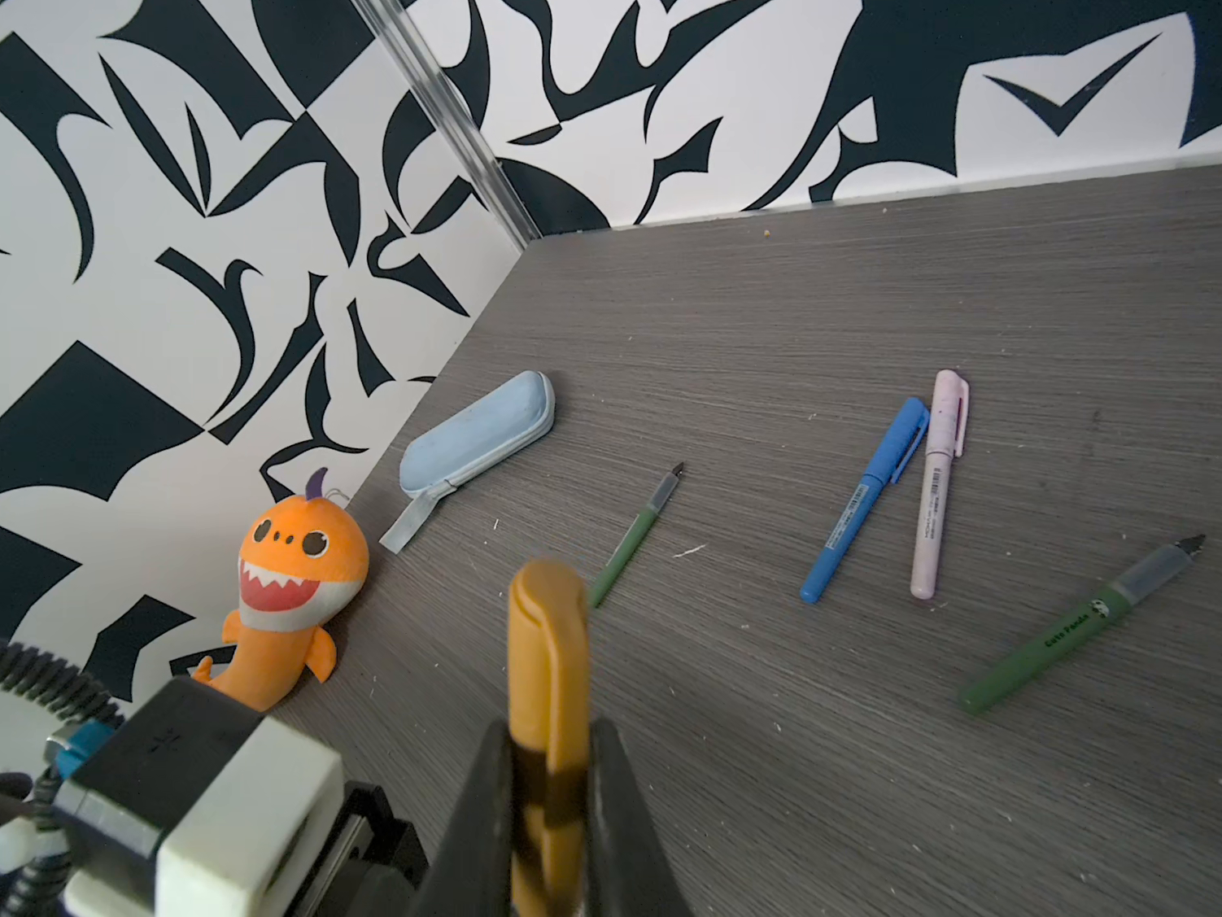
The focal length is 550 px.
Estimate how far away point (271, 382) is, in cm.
64.0
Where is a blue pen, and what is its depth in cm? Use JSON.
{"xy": [866, 499], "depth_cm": 32.5}
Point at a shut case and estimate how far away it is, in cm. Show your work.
Location: (480, 436)
Edge pixels: (436, 425), (477, 475)
Size in pixels = √((477 − 436)² + (475 − 425)²) = 65 px
True size ≈ 6.8 cm
Depth = focal length × true size / size in pixels = 550 × 6.8 / 65 = 57.5 cm
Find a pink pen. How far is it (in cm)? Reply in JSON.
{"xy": [940, 481], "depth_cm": 30.7}
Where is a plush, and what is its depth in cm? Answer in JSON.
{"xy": [297, 582], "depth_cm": 49.1}
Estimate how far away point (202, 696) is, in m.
0.12
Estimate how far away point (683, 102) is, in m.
0.54
